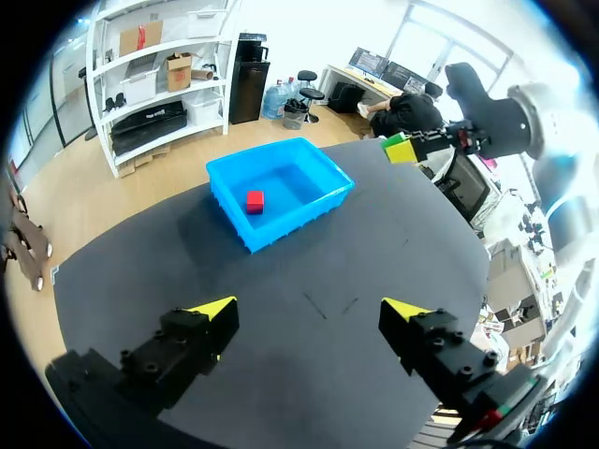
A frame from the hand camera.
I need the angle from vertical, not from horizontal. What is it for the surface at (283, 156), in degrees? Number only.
3

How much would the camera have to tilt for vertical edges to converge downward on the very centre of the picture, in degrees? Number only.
38

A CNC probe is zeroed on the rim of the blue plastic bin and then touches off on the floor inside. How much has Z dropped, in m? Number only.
0.07

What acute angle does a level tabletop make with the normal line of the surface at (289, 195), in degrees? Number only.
88

